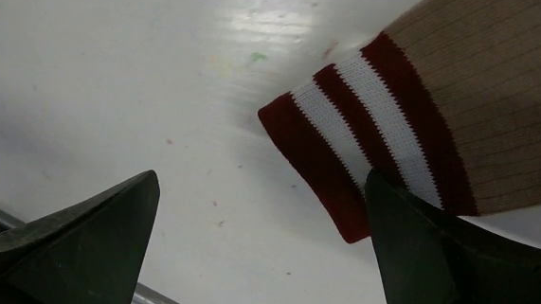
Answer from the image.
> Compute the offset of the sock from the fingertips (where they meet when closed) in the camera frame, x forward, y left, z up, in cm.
-2.5, -6.5, 2.9
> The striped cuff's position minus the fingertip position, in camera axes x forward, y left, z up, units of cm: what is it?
-0.9, -4.0, 2.7
